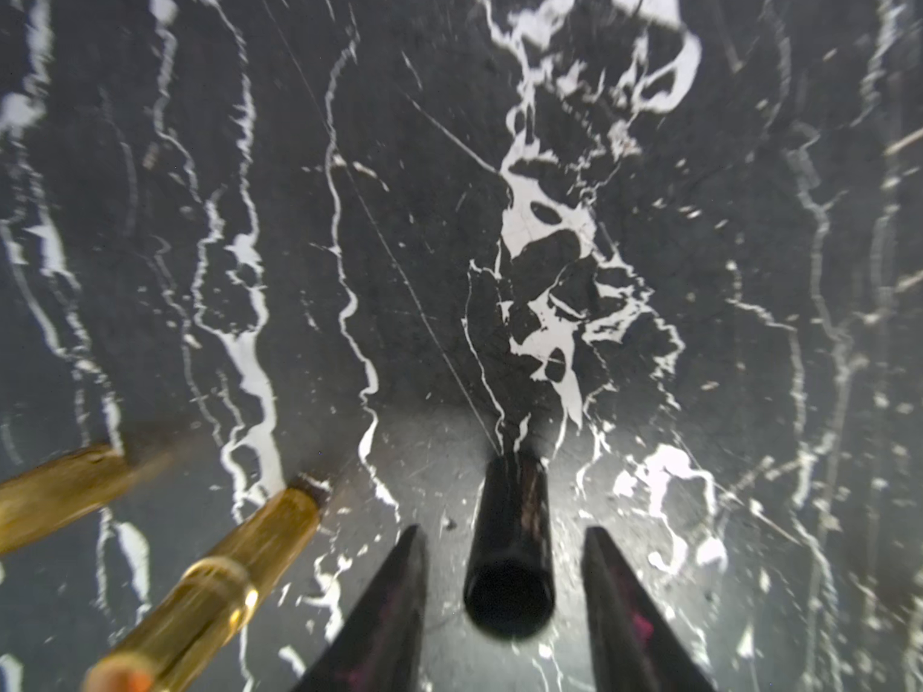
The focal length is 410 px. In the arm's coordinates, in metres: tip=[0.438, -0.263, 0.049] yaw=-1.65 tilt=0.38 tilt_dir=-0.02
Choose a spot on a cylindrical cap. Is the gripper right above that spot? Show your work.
Cylindrical cap: at (510, 552)
Where the gripper would land: (509, 550)
Error right in the image ≈ 0.001 m
Error up in the image ≈ 0.004 m
Image right, in the arm's axes = (cos(yaw), sin(yaw)) = (cos(-1.65), sin(-1.65)) = (-0.079, -0.997)
Image up, in the arm's axes = (-sin(yaw), cos(yaw)) = (0.997, -0.079)
Move = error right * image right + error up * image up = 0.001 * (-0.079, -0.997) + 0.004 * (0.997, -0.079) = (0.004, -0.001) m
Target = tip + move = (0.438, -0.263) + (0.004, -0.001) = (0.442, -0.264) m
Length of the move = sqrt(0.004^2 + (-0.001)^2) = 0.004 m
Lined up (within 0.02 m)? 0.004 < 0.02, so yes
